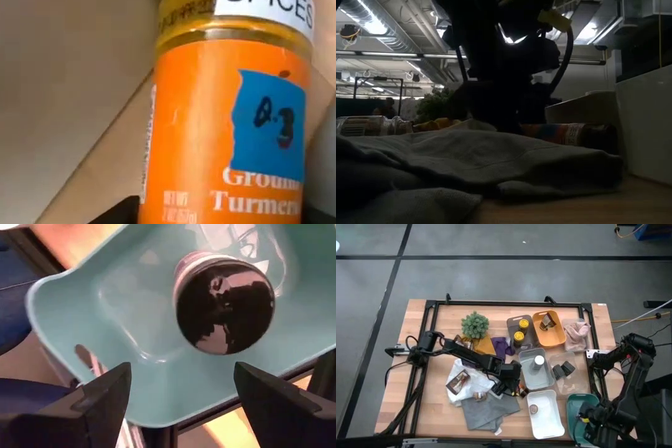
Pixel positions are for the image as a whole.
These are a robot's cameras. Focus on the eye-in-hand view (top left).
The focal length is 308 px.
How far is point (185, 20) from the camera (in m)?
0.077
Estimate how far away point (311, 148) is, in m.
0.106
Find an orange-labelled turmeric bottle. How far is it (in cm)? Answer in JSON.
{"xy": [224, 156], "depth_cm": 7.2}
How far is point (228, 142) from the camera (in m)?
0.072
